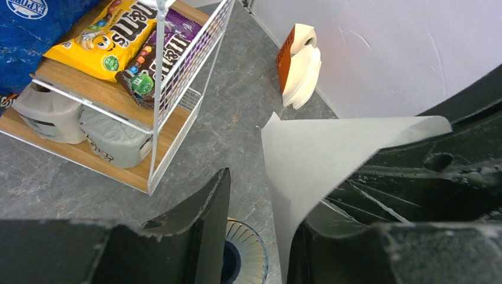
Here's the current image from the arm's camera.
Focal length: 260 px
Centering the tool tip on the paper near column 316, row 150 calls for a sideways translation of three centimetres to the right.
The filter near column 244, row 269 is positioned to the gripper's left.
